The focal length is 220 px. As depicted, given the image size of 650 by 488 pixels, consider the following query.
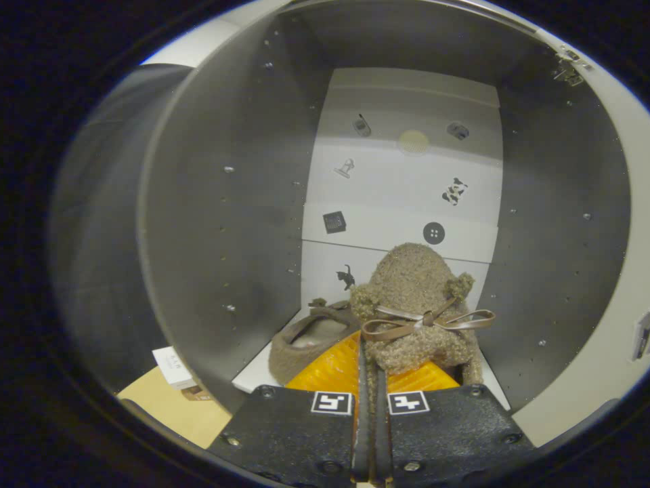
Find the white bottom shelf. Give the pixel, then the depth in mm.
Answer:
[252, 376], 230 mm

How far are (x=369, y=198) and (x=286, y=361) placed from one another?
312 millimetres

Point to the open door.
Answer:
(645, 285)

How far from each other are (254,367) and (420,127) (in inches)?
20.59

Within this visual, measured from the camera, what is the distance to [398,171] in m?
0.354

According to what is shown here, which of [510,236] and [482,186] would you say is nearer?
[510,236]

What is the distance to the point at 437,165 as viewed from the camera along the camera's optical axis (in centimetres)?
33.3

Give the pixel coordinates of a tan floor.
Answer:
(178, 409)

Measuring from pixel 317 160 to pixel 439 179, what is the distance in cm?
22.6

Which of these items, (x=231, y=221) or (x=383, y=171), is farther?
(x=383, y=171)

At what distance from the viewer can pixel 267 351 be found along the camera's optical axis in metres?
0.291

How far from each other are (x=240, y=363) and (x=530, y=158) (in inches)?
20.52

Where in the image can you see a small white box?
(173, 367)

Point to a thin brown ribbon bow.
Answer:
(427, 320)

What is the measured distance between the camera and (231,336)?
228 mm

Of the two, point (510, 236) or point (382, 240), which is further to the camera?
point (382, 240)

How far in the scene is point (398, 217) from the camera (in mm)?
364

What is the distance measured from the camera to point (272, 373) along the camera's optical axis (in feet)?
0.668

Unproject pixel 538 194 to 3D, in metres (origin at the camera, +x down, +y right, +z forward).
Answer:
(-0.081, 0.269, 0.180)

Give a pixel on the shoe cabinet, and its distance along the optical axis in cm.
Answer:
(225, 203), 21.2 cm

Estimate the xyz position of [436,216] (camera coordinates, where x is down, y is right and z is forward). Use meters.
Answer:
(-0.056, 0.189, 0.344)

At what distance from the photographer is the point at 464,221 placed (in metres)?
0.329

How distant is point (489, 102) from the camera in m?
0.269
